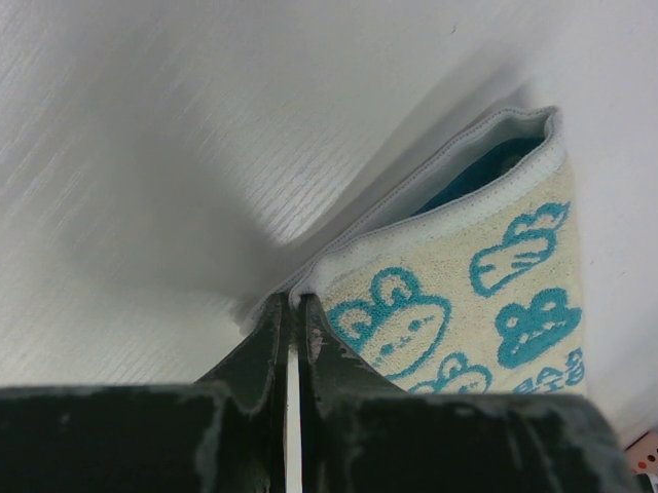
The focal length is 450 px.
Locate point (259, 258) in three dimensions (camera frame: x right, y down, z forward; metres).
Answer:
(-0.022, 0.004, 0.137)

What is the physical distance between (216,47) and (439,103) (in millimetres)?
70

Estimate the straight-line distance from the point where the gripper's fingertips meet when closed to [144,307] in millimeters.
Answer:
48

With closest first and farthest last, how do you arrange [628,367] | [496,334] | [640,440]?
1. [496,334]
2. [628,367]
3. [640,440]

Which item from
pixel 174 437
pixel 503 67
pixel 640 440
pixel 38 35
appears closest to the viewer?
pixel 174 437

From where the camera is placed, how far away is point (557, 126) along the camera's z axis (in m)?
0.143

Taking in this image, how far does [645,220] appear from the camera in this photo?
0.813ft

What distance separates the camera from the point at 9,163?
0.294ft

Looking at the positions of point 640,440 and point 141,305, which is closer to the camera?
point 141,305

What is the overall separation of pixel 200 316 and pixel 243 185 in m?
0.047

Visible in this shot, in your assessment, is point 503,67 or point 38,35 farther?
point 503,67

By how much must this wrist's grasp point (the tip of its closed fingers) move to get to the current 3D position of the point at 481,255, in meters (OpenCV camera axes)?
(0.065, -0.016, 0.010)

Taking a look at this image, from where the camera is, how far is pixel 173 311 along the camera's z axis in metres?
0.133

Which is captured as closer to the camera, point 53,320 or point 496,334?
point 53,320

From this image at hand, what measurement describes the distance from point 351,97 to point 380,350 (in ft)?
0.311

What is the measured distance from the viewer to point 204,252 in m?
0.126

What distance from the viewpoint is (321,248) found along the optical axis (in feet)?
0.479

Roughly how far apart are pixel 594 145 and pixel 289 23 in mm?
145

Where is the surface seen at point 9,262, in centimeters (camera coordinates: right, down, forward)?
(-7.7, 0.4, 10.1)

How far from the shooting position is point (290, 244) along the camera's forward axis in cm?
14.0

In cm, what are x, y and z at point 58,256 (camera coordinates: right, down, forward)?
(-6.8, 0.2, 10.6)

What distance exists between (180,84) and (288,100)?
2.7 centimetres

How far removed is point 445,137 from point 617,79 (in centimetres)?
7.7

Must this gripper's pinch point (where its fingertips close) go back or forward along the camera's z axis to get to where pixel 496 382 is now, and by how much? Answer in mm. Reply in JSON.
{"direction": "forward", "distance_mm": 65}

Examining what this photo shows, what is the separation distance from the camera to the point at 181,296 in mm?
131

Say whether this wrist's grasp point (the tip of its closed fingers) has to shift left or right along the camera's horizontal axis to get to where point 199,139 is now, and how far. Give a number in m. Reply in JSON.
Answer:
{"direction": "left", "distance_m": 0.020}

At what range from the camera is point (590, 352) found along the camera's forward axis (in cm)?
33.0
